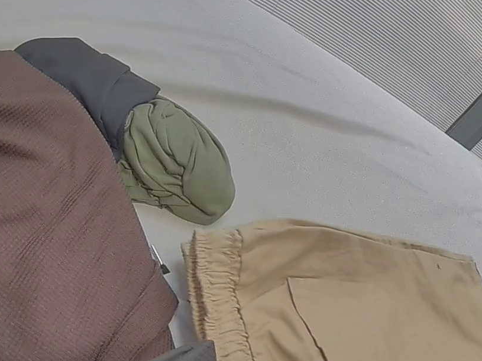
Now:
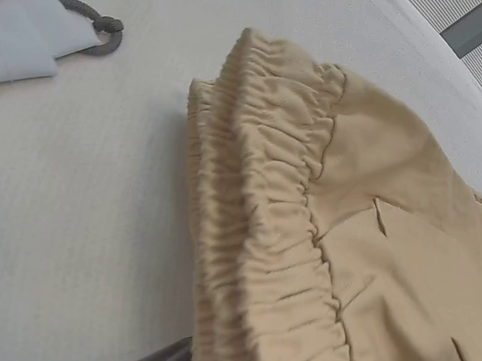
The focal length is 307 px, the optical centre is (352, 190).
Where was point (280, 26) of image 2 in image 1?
hidden
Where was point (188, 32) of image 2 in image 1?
hidden
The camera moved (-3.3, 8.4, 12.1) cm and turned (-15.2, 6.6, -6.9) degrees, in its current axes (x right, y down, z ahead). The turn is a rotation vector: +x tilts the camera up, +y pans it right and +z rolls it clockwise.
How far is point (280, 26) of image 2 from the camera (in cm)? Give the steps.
In image 1: hidden, so can't triangulate
Depth by eye ≈ 19.6 cm
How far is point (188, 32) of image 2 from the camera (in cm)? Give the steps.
In image 1: hidden, so can't triangulate
Depth by eye ≈ 13.0 cm
